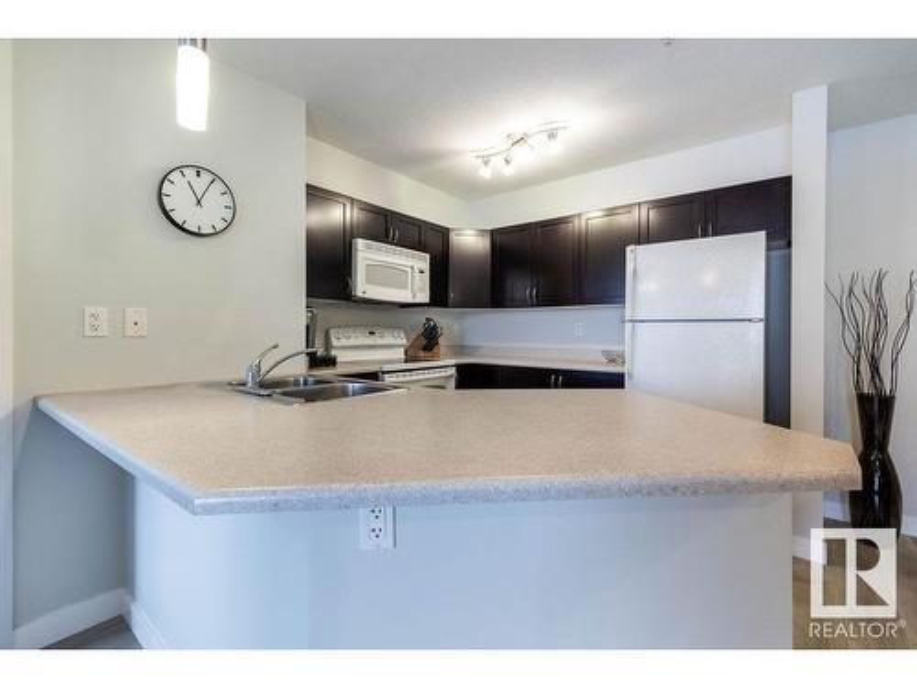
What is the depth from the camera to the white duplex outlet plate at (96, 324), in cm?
170.4
